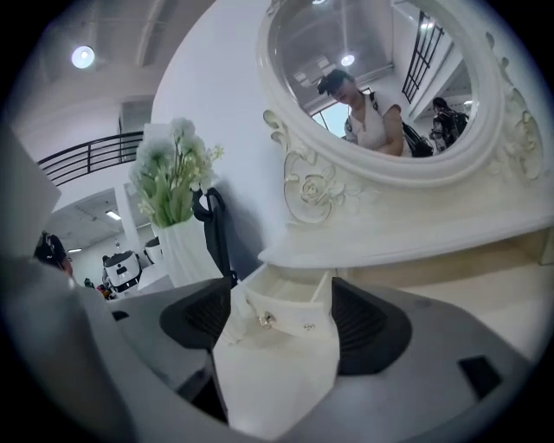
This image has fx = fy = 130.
[request] Is the point at (292, 272) further away from the camera than the point at (240, 125)? Answer yes or no.
[reply] No
[request] Which is nearer to us in this shot, the small drawer at (289, 297) or the point at (325, 130)? Answer in a sentence.
[reply] That's the point at (325, 130).
[request] How much depth separates the point at (334, 194) from the point at (298, 199)? Tell me briefly.
[reply] Close to 54 mm.
[request] is the point at (367, 269) further away than 160 mm from cam
Answer yes or no.
[reply] Yes
